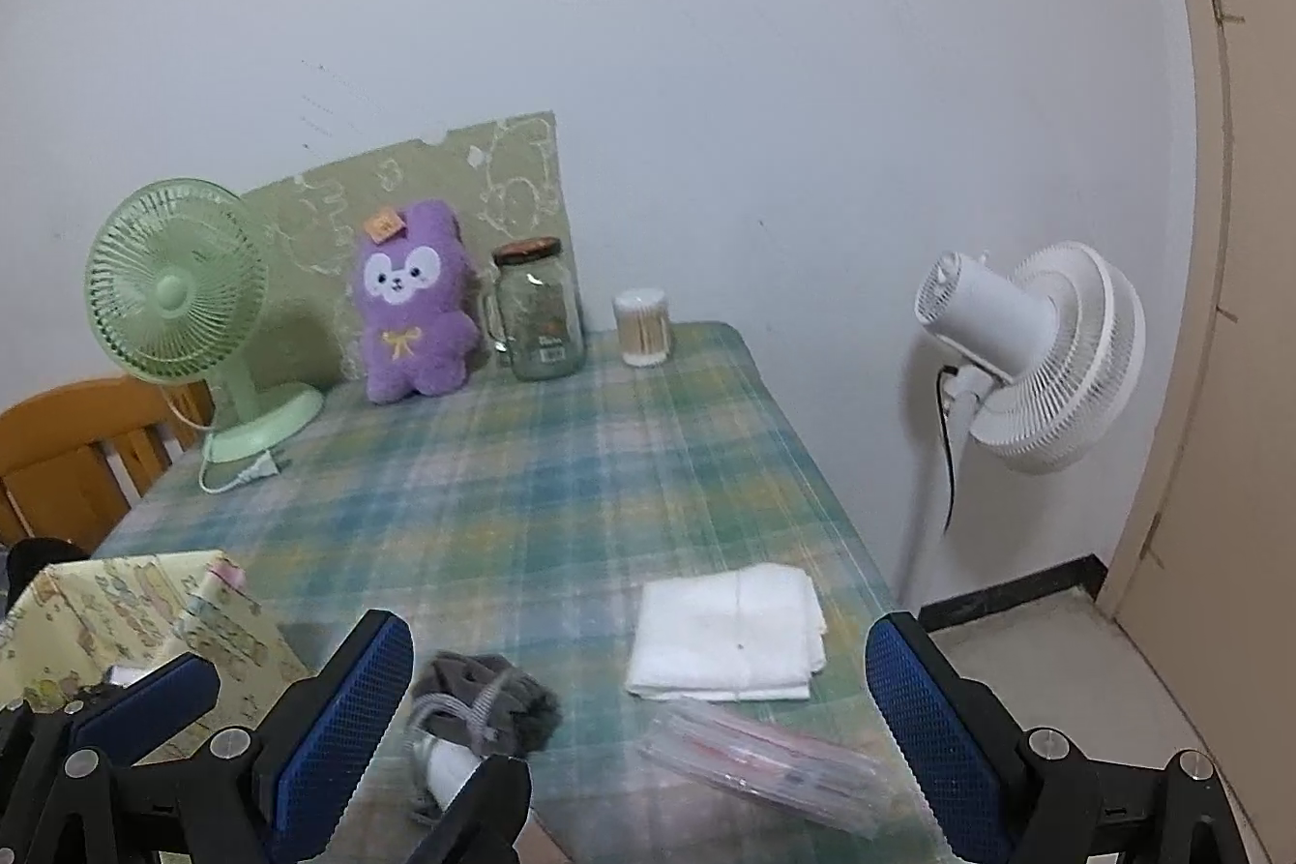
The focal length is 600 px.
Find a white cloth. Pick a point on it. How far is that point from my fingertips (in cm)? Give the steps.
Where the fingertips would meet: pixel (642, 617), depth: about 12.9 cm
White cloth: pixel (720, 636), depth: about 27.2 cm
Forward = object depth - fingertip depth = 27.2 - 12.9 = 14.3 cm
Right of the fingertips: about 3.8 cm
Down from the fingertips: about 5.0 cm
Straight-line distance = sqrt(forward^2 + right^2 + down^2) = sqrt(14.3^2 + 3.8^2 + 5.0^2) = 15.6 cm
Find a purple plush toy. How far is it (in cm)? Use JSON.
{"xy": [408, 286], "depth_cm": 59.6}
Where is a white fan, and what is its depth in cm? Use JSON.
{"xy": [1053, 340], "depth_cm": 54.3}
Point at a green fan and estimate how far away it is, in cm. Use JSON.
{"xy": [177, 269], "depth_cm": 43.5}
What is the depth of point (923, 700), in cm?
8.4
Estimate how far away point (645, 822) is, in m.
0.21
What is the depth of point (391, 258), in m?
0.60
